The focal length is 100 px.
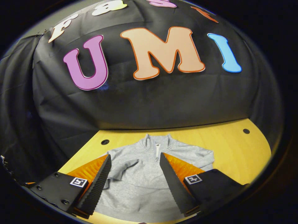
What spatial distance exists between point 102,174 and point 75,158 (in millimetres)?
477

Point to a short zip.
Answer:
(157, 150)

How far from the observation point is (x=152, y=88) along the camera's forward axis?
1.585ft

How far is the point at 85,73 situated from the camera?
41.7 cm

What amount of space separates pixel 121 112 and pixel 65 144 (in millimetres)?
718

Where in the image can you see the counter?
[230, 149]

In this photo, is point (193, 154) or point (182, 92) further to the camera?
point (182, 92)

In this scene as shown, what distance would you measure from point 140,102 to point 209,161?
0.453 m

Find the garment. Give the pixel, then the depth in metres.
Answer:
(137, 183), 0.254 metres

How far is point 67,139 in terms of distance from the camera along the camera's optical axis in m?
0.631

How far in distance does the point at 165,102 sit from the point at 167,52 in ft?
0.969

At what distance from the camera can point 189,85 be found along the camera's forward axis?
1.534ft

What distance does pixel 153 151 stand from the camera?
411 mm

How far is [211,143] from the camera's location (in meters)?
0.402

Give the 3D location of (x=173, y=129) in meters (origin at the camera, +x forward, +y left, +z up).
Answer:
(0.570, -0.147, -0.120)

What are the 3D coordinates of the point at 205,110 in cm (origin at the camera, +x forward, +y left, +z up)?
(50.7, -32.4, 1.3)

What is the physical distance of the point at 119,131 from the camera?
62.3cm

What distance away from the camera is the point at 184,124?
0.560 m

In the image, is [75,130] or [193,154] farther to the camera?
[75,130]

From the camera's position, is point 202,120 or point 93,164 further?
point 202,120
